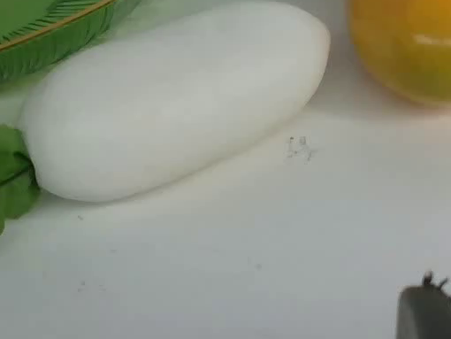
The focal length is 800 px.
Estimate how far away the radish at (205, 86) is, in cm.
29.9
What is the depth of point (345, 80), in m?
0.340
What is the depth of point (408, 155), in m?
0.302
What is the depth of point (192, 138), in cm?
28.7
